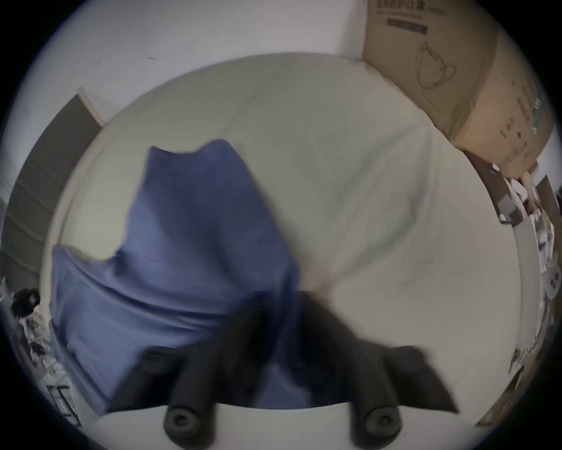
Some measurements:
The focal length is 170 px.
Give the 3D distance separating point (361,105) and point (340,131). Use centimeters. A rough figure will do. ~11 cm
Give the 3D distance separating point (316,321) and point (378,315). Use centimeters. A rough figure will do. ~7 cm
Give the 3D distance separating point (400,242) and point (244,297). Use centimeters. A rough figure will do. ~13 cm
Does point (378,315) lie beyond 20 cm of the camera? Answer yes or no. No.
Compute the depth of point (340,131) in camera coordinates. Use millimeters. I'd say 177 mm.
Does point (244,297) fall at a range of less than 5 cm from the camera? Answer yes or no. No.
